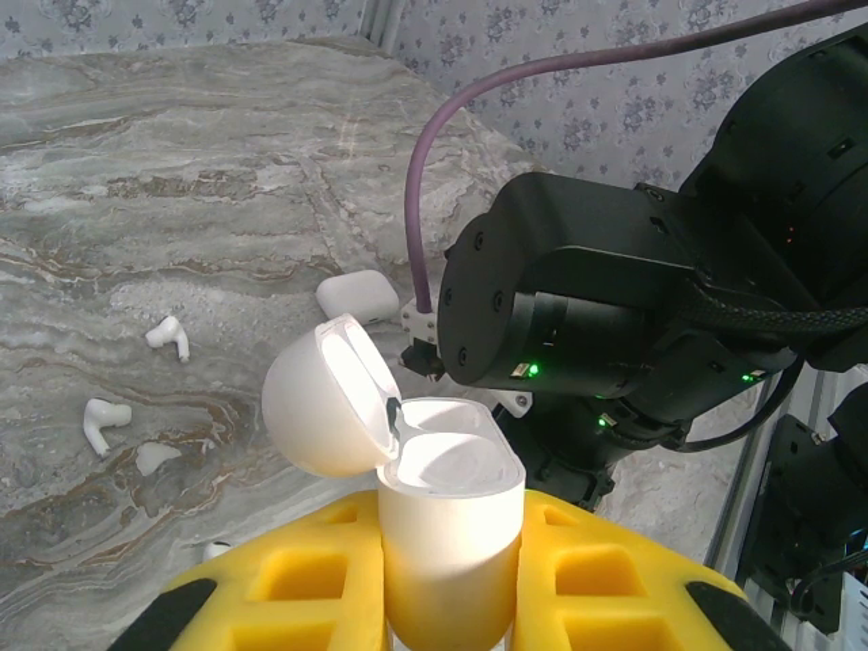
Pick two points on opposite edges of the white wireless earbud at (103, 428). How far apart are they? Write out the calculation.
Real size ≈ 2.7 cm
Endpoints: (98, 454), (110, 402)
Apparent size = √((110 − 98)² + (454 − 402)²) = 53 px
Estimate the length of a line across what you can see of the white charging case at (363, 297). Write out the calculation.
Real size ≈ 5.7 cm
Endpoints: (321, 307), (394, 290)
Apparent size = √((394 − 321)² + (307 − 290)²) = 75 px
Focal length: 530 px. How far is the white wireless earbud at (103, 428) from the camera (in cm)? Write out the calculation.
Depth = focal length × real size / apparent size = 530 × 2.7 / 53 = 27.0 cm
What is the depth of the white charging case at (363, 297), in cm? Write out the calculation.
Depth = focal length × real size / apparent size = 530 × 5.7 / 75 = 40.3 cm
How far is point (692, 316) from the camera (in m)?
0.159
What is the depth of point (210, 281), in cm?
38.4
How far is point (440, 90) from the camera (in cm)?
82.4
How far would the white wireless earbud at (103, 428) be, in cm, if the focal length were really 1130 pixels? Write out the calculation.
Depth = focal length × real size / apparent size = 1130 × 2.7 / 53 = 57.6 cm
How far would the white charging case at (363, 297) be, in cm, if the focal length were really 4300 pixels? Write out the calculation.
Depth = focal length × real size / apparent size = 4300 × 5.7 / 75 = 326.8 cm
